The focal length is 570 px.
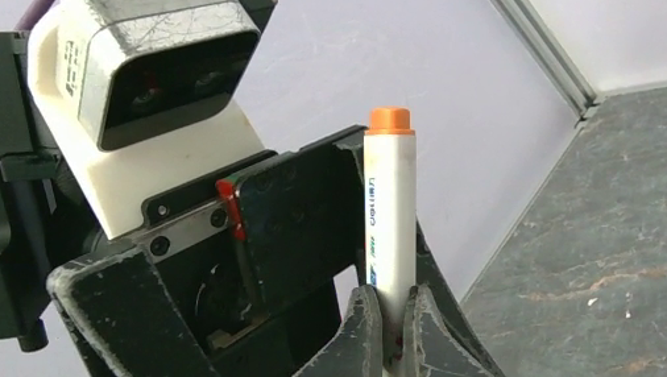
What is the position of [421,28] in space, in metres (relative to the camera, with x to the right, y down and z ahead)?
(0.118, -0.210, 0.758)

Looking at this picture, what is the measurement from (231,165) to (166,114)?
0.085 ft

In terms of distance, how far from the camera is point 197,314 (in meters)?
0.17

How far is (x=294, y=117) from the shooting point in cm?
70.1

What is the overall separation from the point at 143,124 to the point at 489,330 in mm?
539

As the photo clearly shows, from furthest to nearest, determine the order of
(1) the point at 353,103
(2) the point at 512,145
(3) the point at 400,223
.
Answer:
(2) the point at 512,145
(1) the point at 353,103
(3) the point at 400,223

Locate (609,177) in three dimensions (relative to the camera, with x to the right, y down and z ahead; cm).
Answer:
(33.1, -1.4, 64.9)

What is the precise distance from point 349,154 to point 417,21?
60.9cm

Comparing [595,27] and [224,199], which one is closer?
[224,199]

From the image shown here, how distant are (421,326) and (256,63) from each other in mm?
606

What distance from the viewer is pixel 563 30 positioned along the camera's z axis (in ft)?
2.58

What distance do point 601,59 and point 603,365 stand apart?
475mm

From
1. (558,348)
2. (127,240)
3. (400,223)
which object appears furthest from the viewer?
(558,348)

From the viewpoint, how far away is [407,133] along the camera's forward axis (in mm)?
137

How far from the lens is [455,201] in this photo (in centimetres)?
78.5

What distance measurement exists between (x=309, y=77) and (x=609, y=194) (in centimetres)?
38.1

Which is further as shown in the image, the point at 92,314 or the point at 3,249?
the point at 3,249

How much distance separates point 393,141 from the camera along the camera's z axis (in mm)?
135

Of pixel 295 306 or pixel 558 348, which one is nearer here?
pixel 295 306

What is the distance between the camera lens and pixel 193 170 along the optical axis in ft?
0.60

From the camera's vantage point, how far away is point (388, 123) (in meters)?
0.14

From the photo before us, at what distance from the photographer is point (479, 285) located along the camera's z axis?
0.70m

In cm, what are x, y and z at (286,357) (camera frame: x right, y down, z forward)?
(-1.6, 5.8, 19.4)
